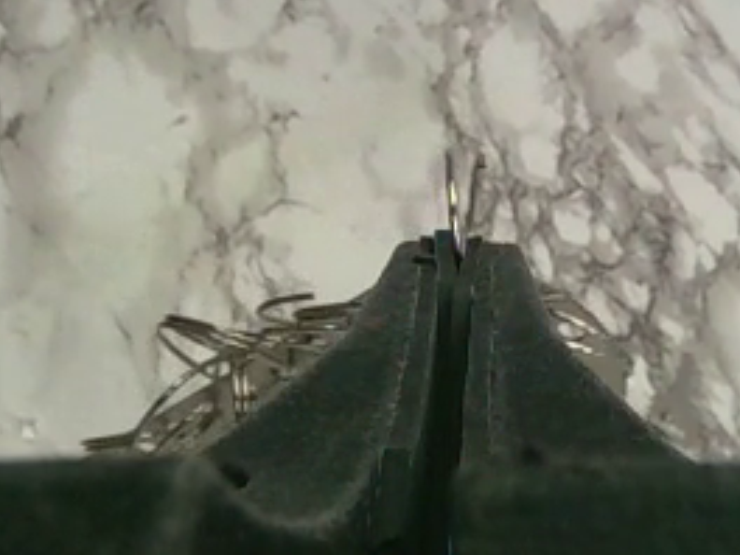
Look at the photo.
Input: The spot at (124, 1) — depth?
[a] 355 mm
[b] 507 mm
Output: [b] 507 mm
Input: Measure the spot at (519, 301) to the spot at (220, 4), straight line.
[a] 442 mm
[b] 1599 mm
[c] 233 mm
[d] 841 mm
Output: [a] 442 mm
Input: What distance is the spot at (220, 4) from the camera at?
[a] 941 mm
[b] 529 mm
[c] 1674 mm
[d] 298 mm
Output: [b] 529 mm
Input: Is the spot at (385, 326) nearer to the camera than the spot at (166, 354), or the other way round?
[a] the spot at (385, 326)
[b] the spot at (166, 354)
Output: [a] the spot at (385, 326)
